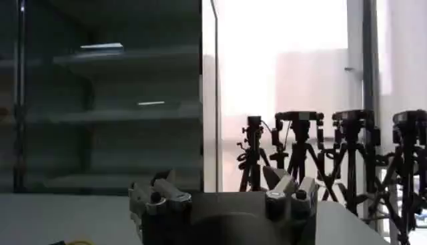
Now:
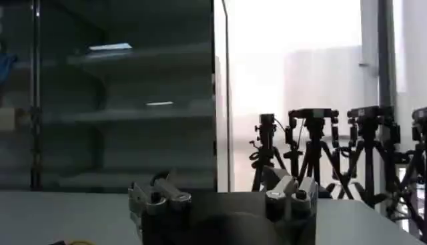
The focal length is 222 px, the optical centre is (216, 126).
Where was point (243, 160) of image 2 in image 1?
[231, 161]
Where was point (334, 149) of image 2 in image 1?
[319, 151]
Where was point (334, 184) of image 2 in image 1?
[319, 185]
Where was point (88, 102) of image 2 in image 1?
[75, 102]
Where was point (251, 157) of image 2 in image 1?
[239, 158]
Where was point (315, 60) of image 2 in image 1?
[302, 64]
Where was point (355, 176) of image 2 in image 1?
[339, 177]
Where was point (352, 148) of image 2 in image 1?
[336, 150]
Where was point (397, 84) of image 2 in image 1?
[380, 88]
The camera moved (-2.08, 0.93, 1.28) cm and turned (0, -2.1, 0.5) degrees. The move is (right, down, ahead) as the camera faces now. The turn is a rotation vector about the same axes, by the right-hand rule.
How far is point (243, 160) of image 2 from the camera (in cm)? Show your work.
Match in image 1: (231, 161)
Lens distortion: small
With the camera's turn undone = (231, 161) rotated by (0, 2.1, -0.5) degrees = (240, 161)
Disparity in x = 240 - 243 = -3 px, too small to triangulate
Estimated depth: about 152.9 cm
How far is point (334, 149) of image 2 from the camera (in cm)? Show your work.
Match in image 1: (319, 151)
Lens distortion: small
With the camera's turn undone = (319, 151) rotated by (0, 2.1, -0.5) degrees = (329, 150)
Disparity in x = 329 - 334 = -5 px, too small to triangulate
Estimated depth: about 122.5 cm
